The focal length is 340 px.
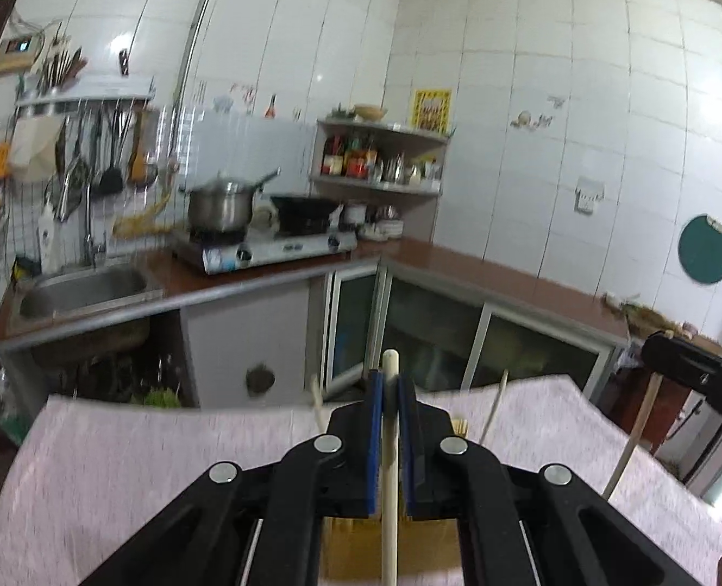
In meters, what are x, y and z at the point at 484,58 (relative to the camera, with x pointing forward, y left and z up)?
(1.495, -0.681, 1.370)

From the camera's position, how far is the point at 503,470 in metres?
0.07

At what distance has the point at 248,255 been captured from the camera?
1061 millimetres

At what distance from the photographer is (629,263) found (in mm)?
1253

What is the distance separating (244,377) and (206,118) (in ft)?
3.61

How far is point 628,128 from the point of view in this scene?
1.10m

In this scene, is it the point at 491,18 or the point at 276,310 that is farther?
the point at 491,18

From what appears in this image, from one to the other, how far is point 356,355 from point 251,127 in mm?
1244

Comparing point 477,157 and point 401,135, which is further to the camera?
point 401,135

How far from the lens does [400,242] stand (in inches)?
73.87

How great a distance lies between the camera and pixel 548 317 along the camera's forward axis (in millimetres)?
1067

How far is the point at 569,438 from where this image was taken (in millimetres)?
471

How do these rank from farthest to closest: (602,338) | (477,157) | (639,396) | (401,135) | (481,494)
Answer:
(401,135) → (477,157) → (639,396) → (602,338) → (481,494)

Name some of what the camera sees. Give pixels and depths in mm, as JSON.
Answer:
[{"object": "pink flowered cloth", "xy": [145, 468], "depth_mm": 330}, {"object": "pale wooden chopstick", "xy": [388, 539], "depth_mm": 97}]

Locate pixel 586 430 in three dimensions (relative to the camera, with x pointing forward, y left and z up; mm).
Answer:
(488, -420, -261)

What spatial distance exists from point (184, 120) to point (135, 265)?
632mm

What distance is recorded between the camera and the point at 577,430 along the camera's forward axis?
49.1 cm

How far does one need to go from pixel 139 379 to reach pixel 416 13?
263.8 cm
